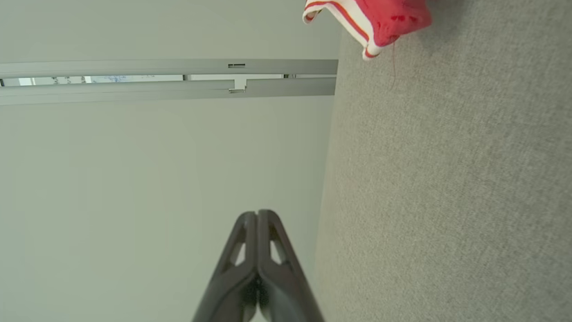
I'd like the distance from the camera to pixel (56, 279).
[A] 123.5cm [B] 84.6cm [C] 58.0cm
Answer:
B
How far is pixel (401, 120) from where the picture was taken?
[A] 49.0cm [B] 14.3cm [C] 90.7cm [D] 26.5cm
Answer:
D
By what amount is pixel (213, 200) deeper than pixel (440, 3)?
[A] 162.7cm [B] 61.0cm [C] 37.4cm [D] 99.7cm
Answer:
B
I wonder if pixel (395, 215) is further away from the camera than pixel (346, 169).
[A] Yes [B] No
Answer:
B
Give me the depth of pixel (157, 153).
[A] 436.8cm [B] 243.6cm [C] 75.7cm [D] 135.8cm
Answer:
C
Calculate the distance from pixel (213, 200) to pixel (346, 169).
[A] 107.9cm [B] 51.9cm
Answer:
B
